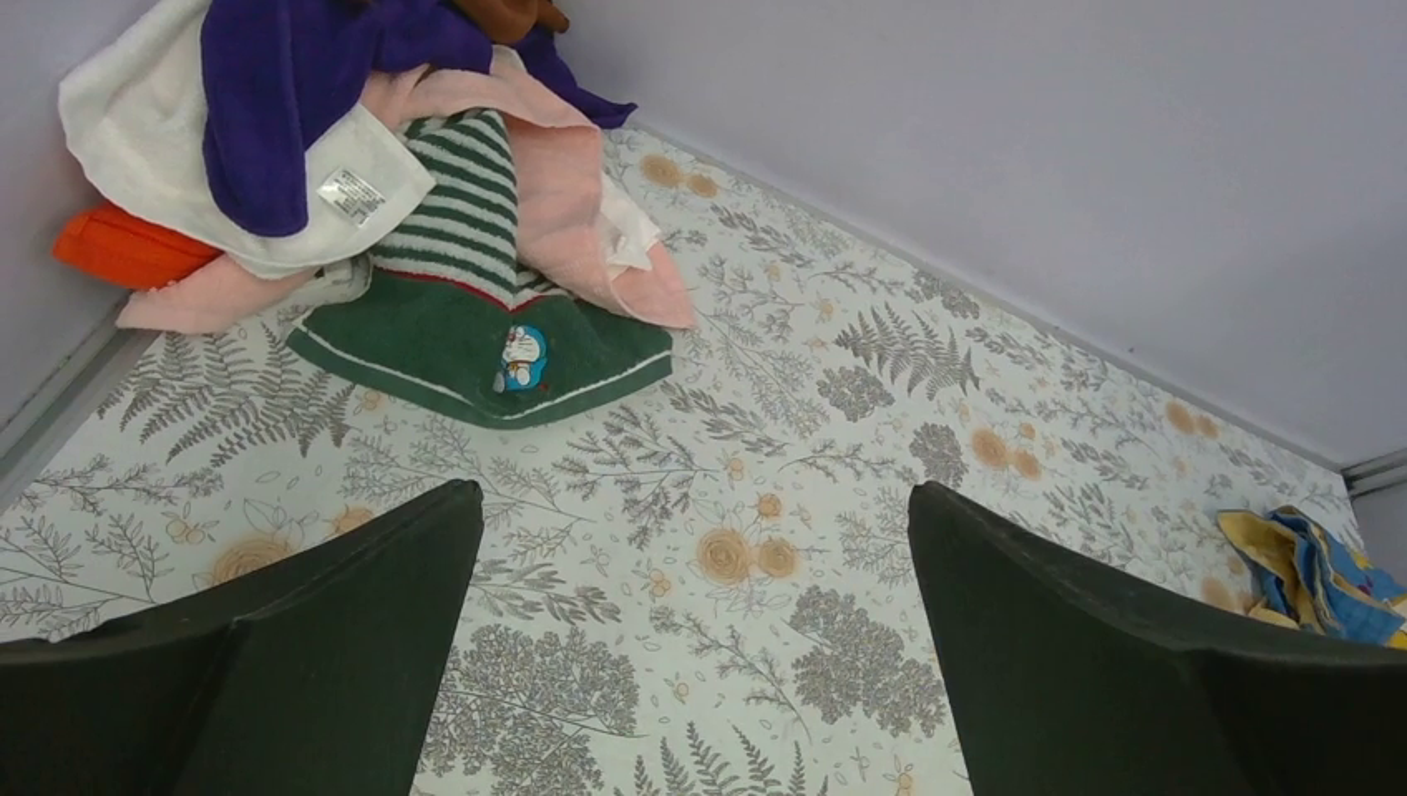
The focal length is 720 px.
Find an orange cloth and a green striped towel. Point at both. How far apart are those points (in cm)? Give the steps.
Orange cloth: pixel (125, 249), depth ≈ 37.7 cm
Green striped towel: pixel (467, 335), depth ≈ 44.2 cm
Difference across the image ≈ 16.7 cm
Depth difference = 44.2 − 37.7 = 6.5 cm
Total distance = √(difference across the image² + depth difference²) = √(16.7² + 6.5²) = 17.9 cm
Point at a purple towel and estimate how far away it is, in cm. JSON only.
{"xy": [291, 50], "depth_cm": 38.3}
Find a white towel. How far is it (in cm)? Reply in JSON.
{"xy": [133, 92], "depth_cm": 37.1}
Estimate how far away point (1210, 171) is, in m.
0.60
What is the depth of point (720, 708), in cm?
44.2
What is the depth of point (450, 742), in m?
0.38
